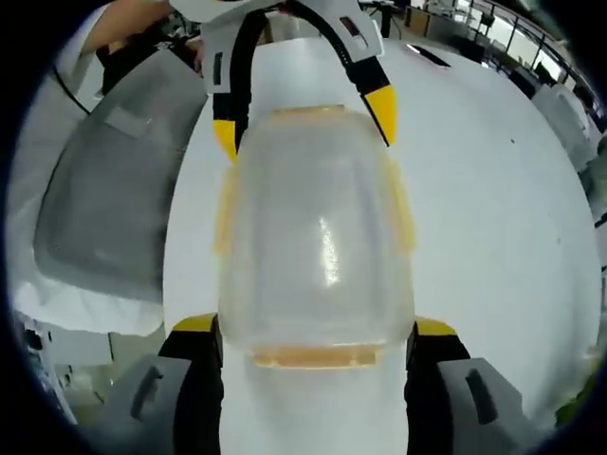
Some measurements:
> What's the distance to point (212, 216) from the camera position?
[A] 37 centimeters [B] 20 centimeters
B
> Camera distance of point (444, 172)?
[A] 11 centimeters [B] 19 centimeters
B
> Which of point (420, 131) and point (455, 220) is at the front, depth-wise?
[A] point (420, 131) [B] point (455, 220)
B
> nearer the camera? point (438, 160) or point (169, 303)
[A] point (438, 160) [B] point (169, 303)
B
